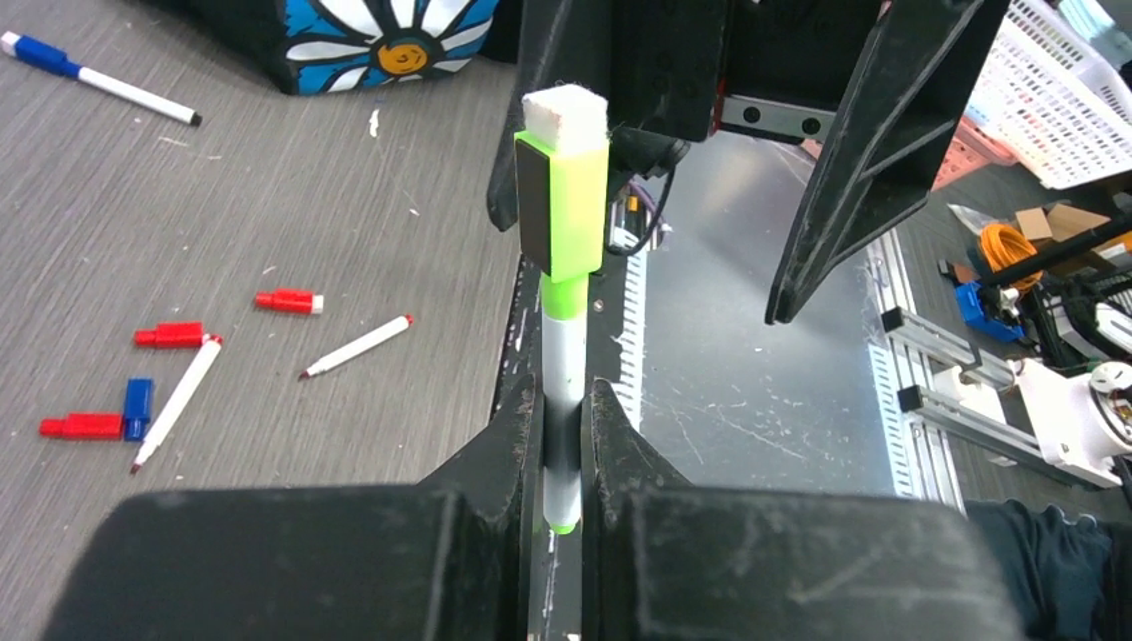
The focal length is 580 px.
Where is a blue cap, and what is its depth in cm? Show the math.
Location: (139, 387)
Opposite edges: (134, 441), (139, 378)
Size in the image = sqrt((139 - 134)**2 + (441 - 378)**2) = 63 px
True size ~ 3.4 cm
Distance from the camera = focal length * true size / size in the image = 580 * 3.4 / 63 = 31.3 cm
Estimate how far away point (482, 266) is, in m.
0.482
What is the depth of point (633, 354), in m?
0.519
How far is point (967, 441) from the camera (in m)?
0.737
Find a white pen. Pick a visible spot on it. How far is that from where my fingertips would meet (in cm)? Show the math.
Where the fingertips would meet: pixel (556, 393), depth ~ 14.9 cm
White pen: pixel (359, 346), depth ~ 39.5 cm
Forward = object depth - fingertip depth = 39.5 - 14.9 = 24.6 cm
Right of the fingertips ~ -13.9 cm
Down from the fingertips ~ -0.2 cm
Straight-line distance = sqrt(forward**2 + right**2 + down**2) = sqrt(24.6**2 + (-13.9)**2 + (-0.2)**2) = 28.3 cm
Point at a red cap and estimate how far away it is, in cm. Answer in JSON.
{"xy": [84, 426], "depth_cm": 29.7}
